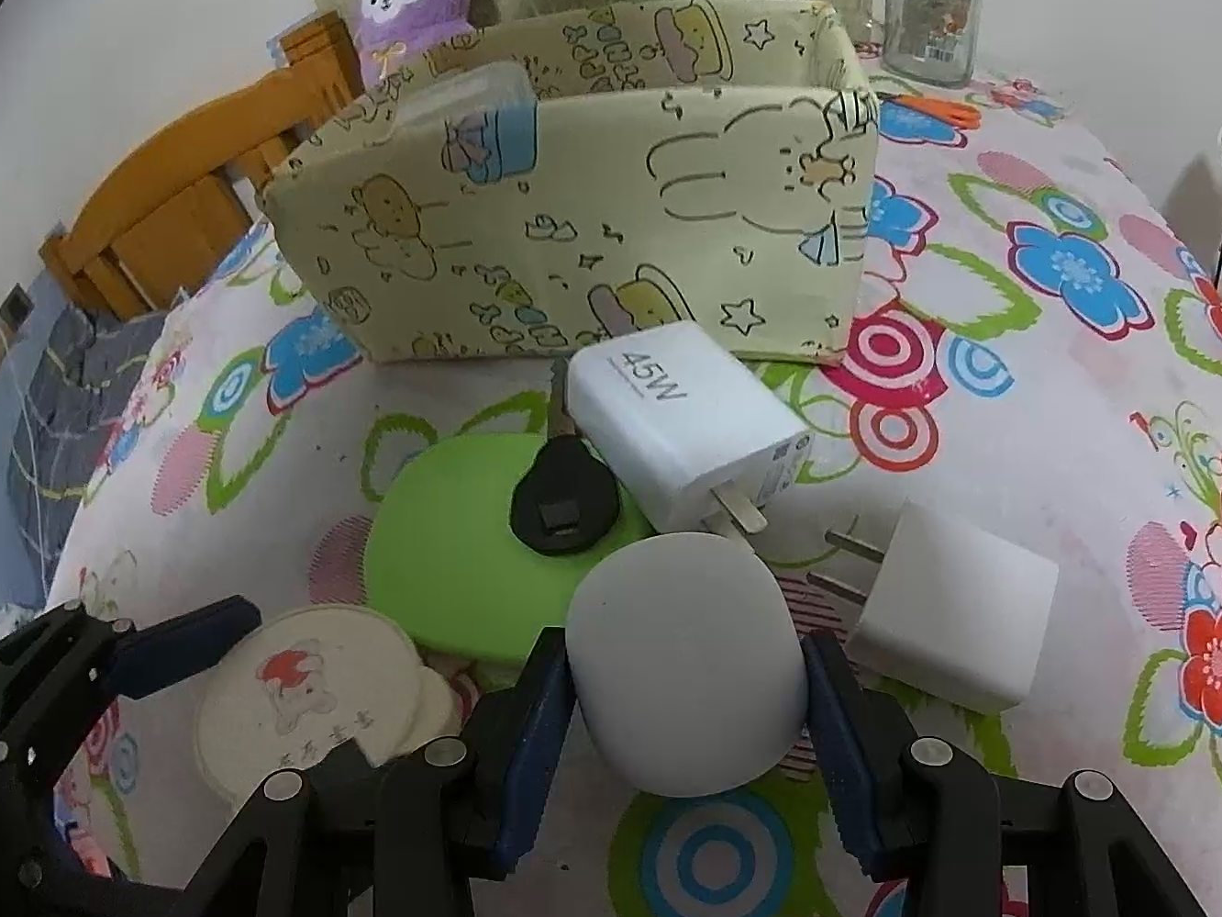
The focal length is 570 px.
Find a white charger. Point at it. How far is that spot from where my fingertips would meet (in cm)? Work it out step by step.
Where the fingertips would meet: at (692, 655), depth ≈ 12.9 cm
White charger: at (699, 441), depth ≈ 13.7 cm
Ahead = object depth - fingertip depth = 13.7 - 12.9 = 0.8 cm
Right of the fingertips ≈ 0.2 cm
Down from the fingertips ≈ -5.1 cm
Straight-line distance = √(ahead² + right² + down²) = √(0.8² + 0.2² + (-5.1)²) = 5.2 cm
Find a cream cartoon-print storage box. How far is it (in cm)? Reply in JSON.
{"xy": [689, 167], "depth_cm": 12.2}
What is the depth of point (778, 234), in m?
0.14
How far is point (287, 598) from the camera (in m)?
0.16
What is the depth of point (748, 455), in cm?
13.6
